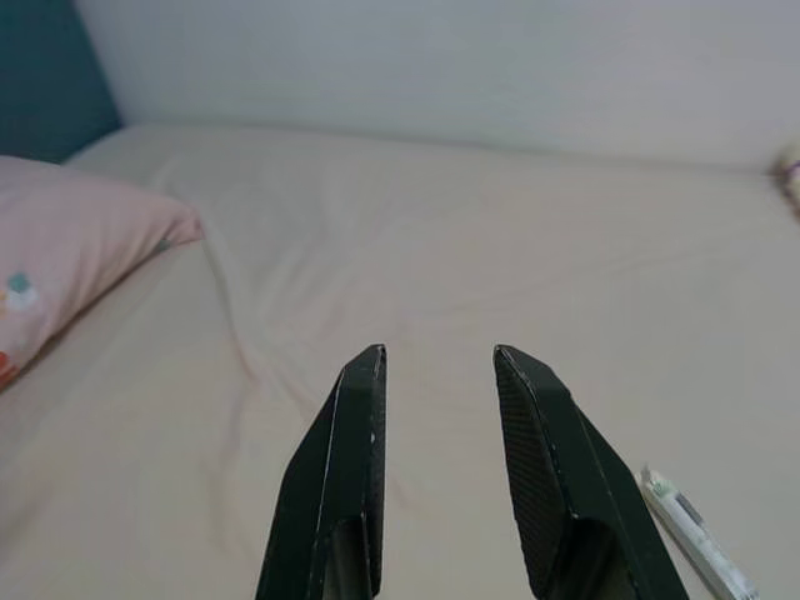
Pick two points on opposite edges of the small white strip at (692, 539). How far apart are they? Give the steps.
Actual size ~ 2.4 cm
Opposite edges: (680, 549), (706, 529)
Size in the image = sqrt((706 - 680)**2 + (549 - 529)**2) = 33 px
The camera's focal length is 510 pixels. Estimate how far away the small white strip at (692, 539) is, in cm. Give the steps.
Depth = focal length * actual size / size in the image = 510 * 2.4 / 33 = 37.1 cm
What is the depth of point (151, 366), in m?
0.55
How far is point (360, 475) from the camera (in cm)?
7.2
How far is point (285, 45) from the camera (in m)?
0.88
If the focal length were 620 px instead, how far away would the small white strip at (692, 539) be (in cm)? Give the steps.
Depth = focal length * actual size / size in the image = 620 * 2.4 / 33 = 45.1 cm
